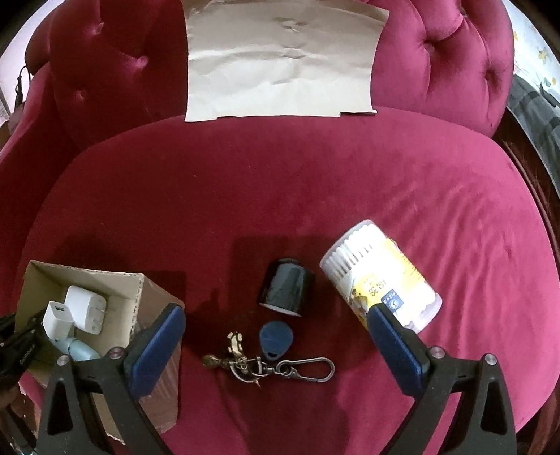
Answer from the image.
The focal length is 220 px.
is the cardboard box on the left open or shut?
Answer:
it's open, with some white things inside.
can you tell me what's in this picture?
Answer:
a gripper is reaching over a red tufted seat with a few small items on it, including a white bottle-like container, a small black cylinder, some keys on a clip and an open cardboard box.
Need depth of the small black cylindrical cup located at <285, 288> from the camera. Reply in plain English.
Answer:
The depth is 15.4 cm.
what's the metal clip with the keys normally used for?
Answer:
holding keys together
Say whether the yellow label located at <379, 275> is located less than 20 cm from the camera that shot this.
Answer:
Yes
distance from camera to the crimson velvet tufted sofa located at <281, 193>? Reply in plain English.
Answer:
About 23.5 cm.
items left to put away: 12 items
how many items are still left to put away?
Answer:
there are 12 items left to put away.
